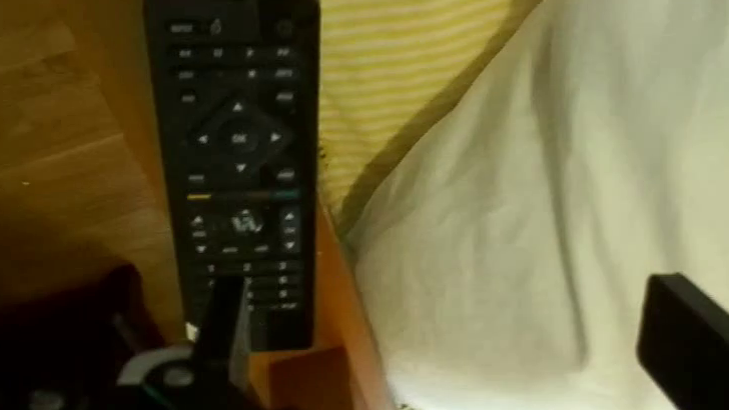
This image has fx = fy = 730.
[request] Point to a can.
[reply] Can not found
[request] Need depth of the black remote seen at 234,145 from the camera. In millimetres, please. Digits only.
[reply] 255
